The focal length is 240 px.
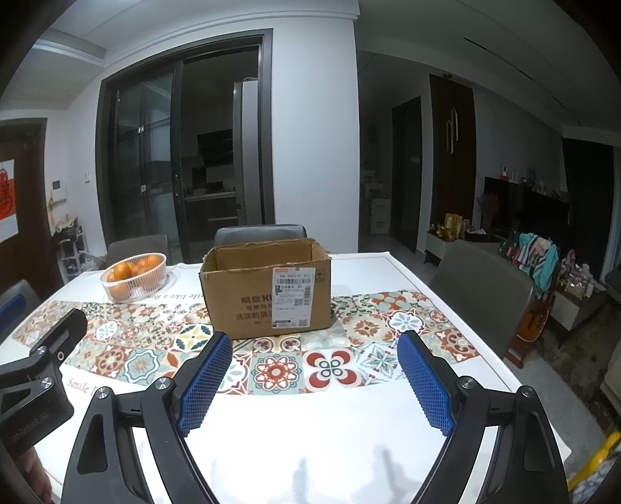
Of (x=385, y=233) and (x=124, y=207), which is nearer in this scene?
(x=124, y=207)

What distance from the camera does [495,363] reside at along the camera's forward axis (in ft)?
1.053

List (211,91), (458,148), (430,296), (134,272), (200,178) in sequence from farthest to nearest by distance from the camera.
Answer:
(200,178)
(211,91)
(458,148)
(134,272)
(430,296)

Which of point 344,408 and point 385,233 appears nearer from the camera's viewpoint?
point 344,408

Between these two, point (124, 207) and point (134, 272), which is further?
point (124, 207)

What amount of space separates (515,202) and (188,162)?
4.806 metres

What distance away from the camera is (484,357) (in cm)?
34.5

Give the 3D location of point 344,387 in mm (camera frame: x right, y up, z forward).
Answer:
(47, -185, 333)

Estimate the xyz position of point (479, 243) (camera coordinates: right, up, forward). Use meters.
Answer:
(1.846, 0.259, 2.195)

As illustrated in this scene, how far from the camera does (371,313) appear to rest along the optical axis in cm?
52.2

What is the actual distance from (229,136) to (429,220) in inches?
119.27

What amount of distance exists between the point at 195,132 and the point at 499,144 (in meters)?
4.390

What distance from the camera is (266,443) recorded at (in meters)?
0.241

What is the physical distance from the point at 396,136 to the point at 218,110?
2.713 meters

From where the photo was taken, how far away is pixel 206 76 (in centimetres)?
208.7

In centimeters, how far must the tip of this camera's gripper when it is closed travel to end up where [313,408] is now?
23.5

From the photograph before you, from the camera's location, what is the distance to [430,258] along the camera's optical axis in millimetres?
2583

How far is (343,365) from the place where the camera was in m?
0.379

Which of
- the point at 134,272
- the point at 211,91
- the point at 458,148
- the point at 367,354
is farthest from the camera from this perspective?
the point at 211,91

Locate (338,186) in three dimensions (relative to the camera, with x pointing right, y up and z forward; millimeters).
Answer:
(167, 544, 1555)

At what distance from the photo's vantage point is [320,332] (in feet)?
1.528

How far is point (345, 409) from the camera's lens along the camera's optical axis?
295mm

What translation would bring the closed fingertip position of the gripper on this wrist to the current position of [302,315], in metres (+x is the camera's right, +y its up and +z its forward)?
(-0.023, -0.056, 0.316)

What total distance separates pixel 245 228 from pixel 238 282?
539mm

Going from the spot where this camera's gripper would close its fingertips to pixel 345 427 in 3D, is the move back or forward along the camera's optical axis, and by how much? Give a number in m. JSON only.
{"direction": "forward", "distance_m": 0.136}

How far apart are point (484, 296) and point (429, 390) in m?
0.547

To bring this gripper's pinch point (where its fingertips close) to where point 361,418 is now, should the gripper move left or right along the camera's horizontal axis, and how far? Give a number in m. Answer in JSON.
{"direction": "right", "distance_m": 0.065}
